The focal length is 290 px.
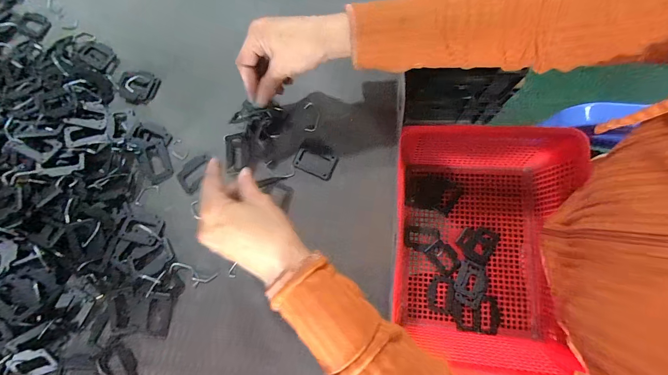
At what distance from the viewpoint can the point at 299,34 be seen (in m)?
0.29

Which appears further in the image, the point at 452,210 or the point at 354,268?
the point at 452,210

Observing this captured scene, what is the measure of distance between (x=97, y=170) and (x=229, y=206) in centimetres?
26.7

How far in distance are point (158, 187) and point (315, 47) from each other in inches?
10.78

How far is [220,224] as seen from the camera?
238mm

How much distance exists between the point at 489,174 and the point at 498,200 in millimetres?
44

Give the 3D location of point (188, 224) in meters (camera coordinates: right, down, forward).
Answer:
(-0.186, 0.047, 0.376)

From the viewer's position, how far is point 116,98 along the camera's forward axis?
1.389ft

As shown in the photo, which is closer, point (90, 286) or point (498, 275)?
point (90, 286)

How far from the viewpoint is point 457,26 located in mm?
281

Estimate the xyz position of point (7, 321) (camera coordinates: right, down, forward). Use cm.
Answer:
(-37.9, 15.5, 34.1)

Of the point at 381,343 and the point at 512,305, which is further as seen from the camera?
the point at 512,305

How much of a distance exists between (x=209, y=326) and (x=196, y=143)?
239mm

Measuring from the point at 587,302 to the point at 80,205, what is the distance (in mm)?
539

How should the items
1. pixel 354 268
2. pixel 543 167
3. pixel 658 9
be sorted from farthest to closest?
pixel 543 167
pixel 354 268
pixel 658 9

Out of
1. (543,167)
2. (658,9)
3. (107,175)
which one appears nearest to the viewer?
(658,9)

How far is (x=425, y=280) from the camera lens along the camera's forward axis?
45.4 cm

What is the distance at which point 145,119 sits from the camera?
0.41 m

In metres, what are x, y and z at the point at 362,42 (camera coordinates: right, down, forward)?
(0.028, -0.142, 0.287)

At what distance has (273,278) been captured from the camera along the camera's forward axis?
0.777ft

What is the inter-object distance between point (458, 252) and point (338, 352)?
30.0 centimetres

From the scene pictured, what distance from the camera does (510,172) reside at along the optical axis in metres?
0.47

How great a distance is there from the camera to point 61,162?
38.8 centimetres
